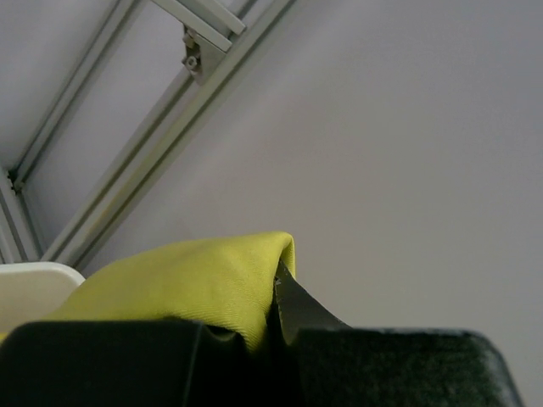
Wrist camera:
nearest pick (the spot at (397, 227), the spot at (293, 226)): spot at (397, 227)
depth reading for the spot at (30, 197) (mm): 668
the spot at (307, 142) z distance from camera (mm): 356
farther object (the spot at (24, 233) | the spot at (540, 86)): spot at (24, 233)
